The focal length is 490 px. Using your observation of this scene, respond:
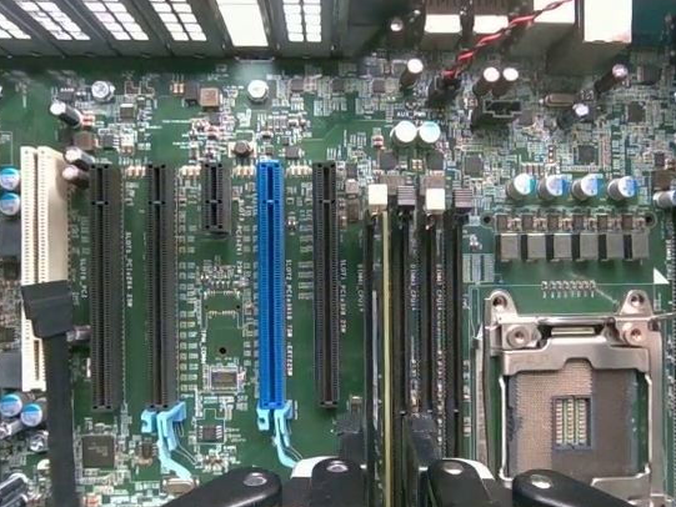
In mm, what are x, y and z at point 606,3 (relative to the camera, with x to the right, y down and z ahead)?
(92, -86, 166)

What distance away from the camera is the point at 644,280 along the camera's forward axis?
0.193 m

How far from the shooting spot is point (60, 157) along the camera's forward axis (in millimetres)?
182

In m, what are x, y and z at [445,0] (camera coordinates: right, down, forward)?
(0.039, -0.091, 0.178)

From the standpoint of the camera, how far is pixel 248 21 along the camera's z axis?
16.8 cm

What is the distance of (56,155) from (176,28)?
63mm

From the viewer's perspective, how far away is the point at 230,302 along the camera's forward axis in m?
0.189

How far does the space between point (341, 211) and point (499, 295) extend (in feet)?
0.227

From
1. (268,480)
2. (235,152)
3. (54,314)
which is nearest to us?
(268,480)

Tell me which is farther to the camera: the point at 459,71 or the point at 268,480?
the point at 459,71

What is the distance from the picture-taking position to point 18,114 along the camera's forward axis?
7.45 inches

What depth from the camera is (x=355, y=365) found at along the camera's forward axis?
189 mm

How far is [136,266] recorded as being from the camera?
0.189m

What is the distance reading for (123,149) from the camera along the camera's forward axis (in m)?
0.189

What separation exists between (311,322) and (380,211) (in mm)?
50

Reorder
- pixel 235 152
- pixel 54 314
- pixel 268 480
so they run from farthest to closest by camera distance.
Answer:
1. pixel 235 152
2. pixel 54 314
3. pixel 268 480

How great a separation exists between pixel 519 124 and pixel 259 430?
0.515 feet

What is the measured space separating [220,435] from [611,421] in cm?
15.3

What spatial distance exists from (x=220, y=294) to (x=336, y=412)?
0.064 metres

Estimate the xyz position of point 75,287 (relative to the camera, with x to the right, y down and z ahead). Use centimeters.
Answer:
(-9.9, 1.3, 18.8)

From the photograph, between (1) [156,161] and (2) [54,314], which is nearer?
(2) [54,314]

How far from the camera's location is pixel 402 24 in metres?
0.185

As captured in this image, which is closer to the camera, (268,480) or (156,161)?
(268,480)
